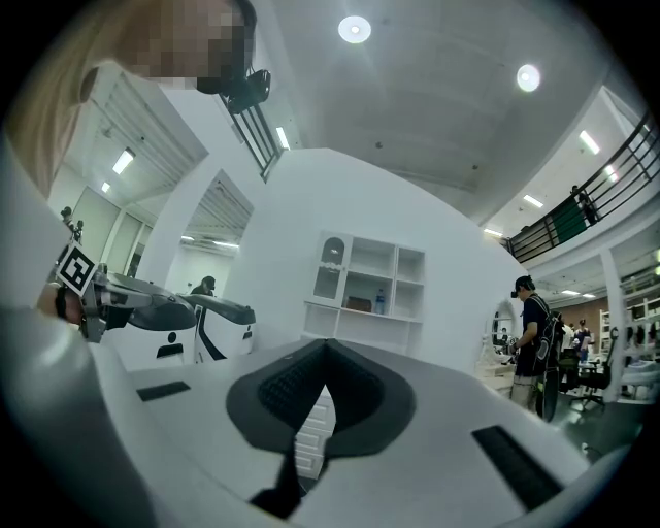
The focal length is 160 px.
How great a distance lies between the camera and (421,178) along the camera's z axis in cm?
474.9

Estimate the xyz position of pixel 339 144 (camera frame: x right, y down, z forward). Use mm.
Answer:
(390, -3810, 4358)

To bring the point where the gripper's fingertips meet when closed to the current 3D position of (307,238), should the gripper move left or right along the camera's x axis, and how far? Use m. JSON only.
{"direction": "left", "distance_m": 0.232}

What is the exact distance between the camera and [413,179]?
4.889 meters

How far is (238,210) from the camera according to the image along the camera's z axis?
2.939 meters

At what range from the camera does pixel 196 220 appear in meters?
3.413

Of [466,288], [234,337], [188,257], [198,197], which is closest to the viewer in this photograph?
[234,337]

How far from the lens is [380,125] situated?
349.0 cm

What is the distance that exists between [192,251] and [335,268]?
8.059 metres

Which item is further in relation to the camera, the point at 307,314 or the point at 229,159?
the point at 229,159

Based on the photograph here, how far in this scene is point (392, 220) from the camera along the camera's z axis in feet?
5.870

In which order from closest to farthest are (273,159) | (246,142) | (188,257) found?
1. (246,142)
2. (273,159)
3. (188,257)

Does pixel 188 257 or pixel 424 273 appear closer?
pixel 424 273

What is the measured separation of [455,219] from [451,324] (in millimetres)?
1346

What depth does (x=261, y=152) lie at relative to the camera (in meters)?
2.242

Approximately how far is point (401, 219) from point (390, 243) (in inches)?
25.46

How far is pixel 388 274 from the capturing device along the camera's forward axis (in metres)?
1.420

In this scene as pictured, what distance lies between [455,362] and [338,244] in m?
1.721

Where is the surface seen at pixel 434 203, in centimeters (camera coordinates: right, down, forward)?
(145.2, -79.8, 180.8)

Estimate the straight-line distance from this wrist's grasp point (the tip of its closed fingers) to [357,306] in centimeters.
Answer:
124.6

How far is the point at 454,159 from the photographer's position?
360.2cm

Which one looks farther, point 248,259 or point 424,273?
point 248,259

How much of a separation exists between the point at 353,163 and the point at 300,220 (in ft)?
4.243

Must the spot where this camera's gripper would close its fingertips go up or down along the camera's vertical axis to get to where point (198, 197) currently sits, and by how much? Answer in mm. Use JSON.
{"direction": "up", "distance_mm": 704}

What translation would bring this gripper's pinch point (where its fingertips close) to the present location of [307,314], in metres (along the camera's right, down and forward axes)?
(-0.160, 0.381, 1.160)

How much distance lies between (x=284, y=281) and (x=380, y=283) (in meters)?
1.022

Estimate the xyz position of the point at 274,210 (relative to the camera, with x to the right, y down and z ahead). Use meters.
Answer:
(-0.742, -0.722, 2.069)
